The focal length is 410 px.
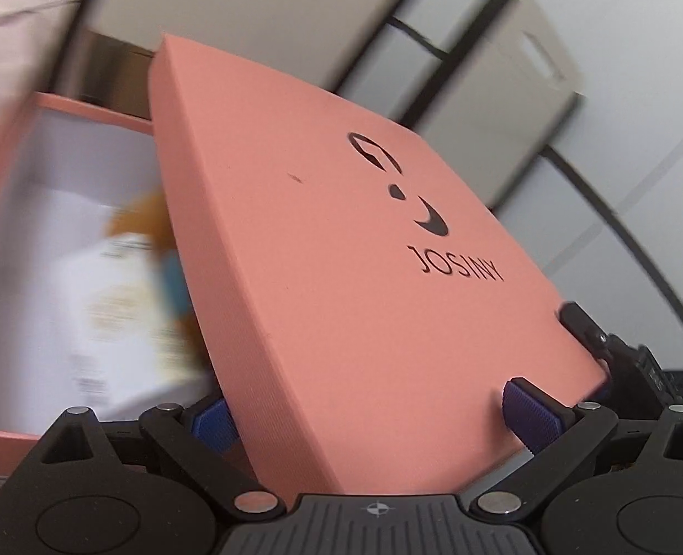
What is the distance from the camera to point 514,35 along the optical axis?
49.3 cm

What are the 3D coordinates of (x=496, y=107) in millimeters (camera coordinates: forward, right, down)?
(588, 242, -273)

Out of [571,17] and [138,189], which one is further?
[571,17]

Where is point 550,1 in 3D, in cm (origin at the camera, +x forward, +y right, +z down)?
(73.4, 48.1, -66.7)

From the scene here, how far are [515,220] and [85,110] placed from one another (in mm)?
743

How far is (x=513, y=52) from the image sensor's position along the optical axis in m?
0.52

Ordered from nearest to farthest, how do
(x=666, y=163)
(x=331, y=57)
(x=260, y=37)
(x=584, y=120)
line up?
1. (x=260, y=37)
2. (x=331, y=57)
3. (x=666, y=163)
4. (x=584, y=120)

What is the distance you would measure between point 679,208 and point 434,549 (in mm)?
761

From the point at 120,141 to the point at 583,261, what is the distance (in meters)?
0.73

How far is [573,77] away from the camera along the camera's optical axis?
0.61 meters

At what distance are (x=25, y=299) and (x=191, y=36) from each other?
29.2 centimetres

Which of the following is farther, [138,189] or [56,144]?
[138,189]

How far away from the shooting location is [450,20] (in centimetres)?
95.7

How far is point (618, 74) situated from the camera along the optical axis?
2.036ft

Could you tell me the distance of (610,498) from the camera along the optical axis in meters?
0.05

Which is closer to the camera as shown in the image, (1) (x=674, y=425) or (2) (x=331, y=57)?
(1) (x=674, y=425)

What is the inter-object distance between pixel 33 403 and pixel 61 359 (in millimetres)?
46

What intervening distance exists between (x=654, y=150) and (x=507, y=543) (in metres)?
0.80

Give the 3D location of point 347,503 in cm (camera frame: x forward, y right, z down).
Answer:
(6.0, 0.0, 3.7)

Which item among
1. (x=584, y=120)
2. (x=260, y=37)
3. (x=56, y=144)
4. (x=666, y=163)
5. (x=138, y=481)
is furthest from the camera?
(x=584, y=120)

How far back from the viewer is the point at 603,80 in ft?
2.12

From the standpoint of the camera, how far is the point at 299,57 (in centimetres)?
41.5

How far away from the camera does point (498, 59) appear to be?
1.696 ft
